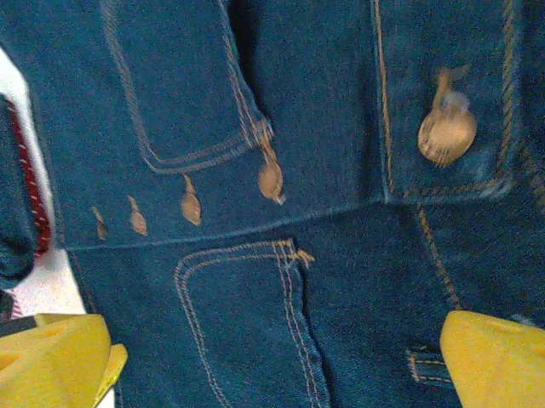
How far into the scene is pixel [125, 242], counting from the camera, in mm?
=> 288 mm
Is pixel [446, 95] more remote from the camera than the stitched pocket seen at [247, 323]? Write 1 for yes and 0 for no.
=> 0
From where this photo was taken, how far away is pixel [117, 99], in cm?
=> 24.9 cm
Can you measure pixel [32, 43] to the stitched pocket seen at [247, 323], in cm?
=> 33.3 cm
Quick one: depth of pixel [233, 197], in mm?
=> 193 mm
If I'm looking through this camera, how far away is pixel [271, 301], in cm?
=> 19.5 cm
